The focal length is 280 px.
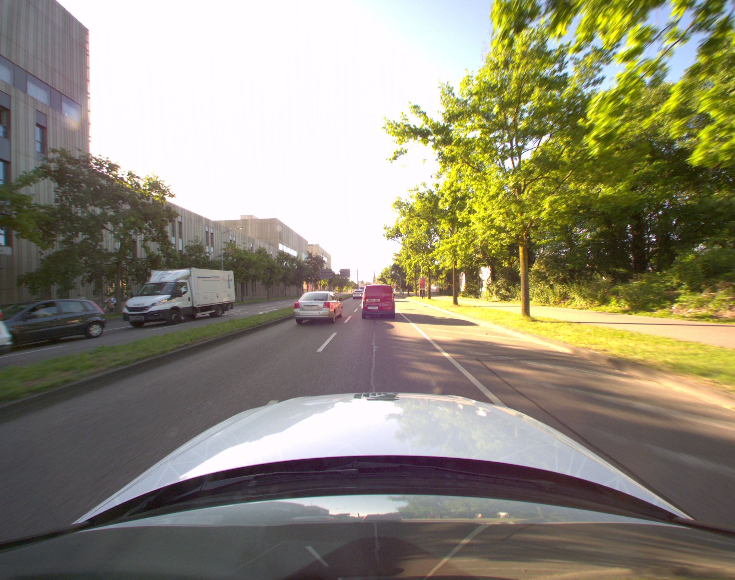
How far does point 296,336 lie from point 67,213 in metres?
21.0

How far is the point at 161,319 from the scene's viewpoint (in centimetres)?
1319

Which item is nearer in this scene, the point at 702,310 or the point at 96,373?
the point at 96,373

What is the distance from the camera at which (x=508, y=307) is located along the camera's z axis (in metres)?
17.3

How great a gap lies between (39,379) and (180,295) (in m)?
10.5

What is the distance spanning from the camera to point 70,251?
66.7ft

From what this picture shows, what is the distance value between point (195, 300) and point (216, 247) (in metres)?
36.8

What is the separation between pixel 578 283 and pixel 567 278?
0.91 meters

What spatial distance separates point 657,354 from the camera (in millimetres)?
5435

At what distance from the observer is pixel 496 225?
11.6 metres

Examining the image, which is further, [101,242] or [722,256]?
[101,242]

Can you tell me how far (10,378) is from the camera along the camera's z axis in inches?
159

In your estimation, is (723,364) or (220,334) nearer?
(723,364)

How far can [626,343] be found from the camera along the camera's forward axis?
21.5ft

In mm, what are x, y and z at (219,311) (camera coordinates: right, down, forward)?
(-9680, 1472, 17430)

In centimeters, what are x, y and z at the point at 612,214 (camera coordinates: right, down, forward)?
(1391, -421, 1591)

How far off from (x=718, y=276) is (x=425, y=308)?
13.7 metres

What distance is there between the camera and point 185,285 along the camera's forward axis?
1475cm

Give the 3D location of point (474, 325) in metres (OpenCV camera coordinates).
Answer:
(4.14, 1.49, 11.19)

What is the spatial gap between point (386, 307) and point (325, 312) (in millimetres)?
3503

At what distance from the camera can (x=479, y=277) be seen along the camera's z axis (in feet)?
110

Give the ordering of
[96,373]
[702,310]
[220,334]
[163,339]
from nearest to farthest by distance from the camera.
[96,373] → [163,339] → [220,334] → [702,310]

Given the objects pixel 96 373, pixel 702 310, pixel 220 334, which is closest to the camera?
pixel 96 373
